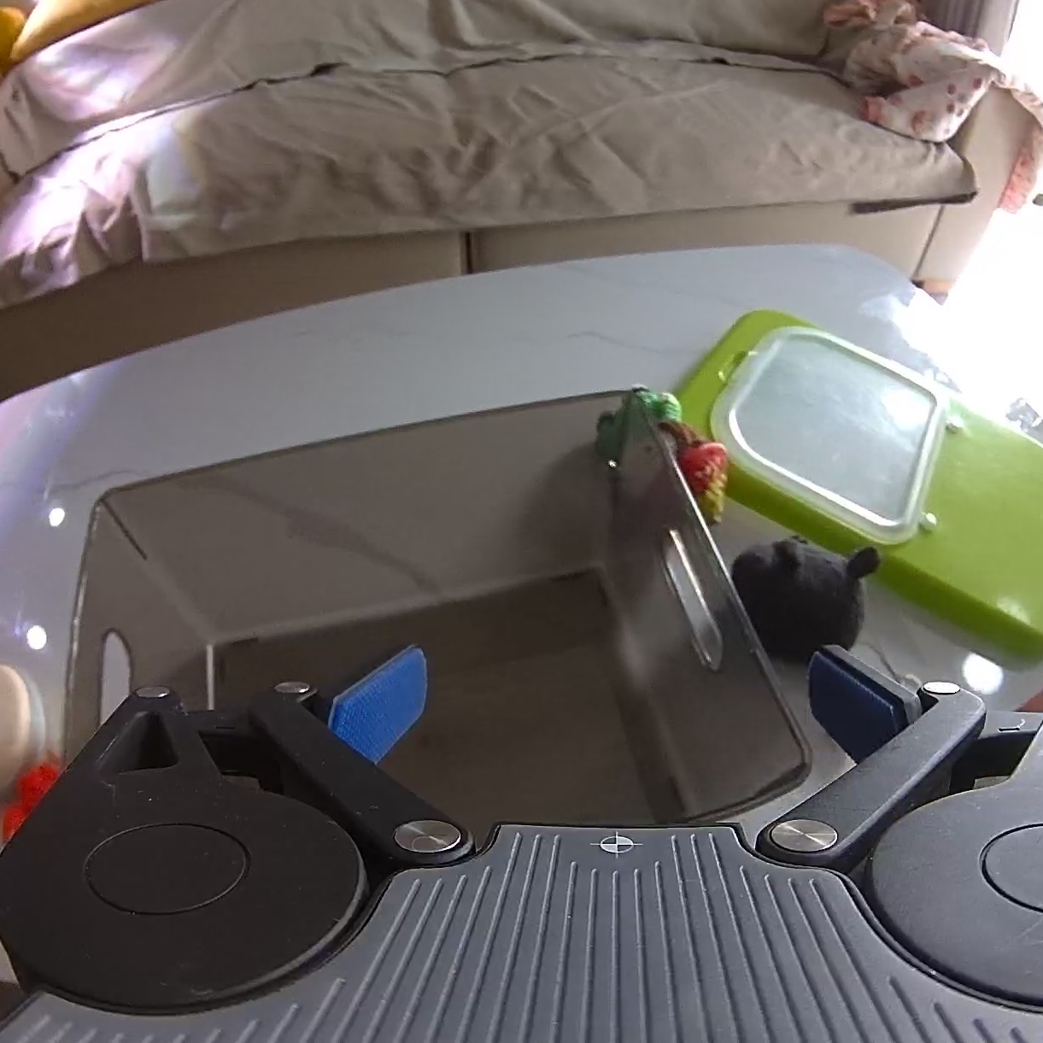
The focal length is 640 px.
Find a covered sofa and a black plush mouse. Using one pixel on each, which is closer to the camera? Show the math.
Covered sofa: pixel (442, 102), depth ≈ 92.6 cm
Black plush mouse: pixel (800, 600), depth ≈ 35.5 cm
Depths: 35.5 < 92.6
Closer to the camera: black plush mouse
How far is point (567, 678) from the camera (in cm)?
37.2
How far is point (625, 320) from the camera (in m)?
0.602
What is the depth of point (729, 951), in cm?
4.3
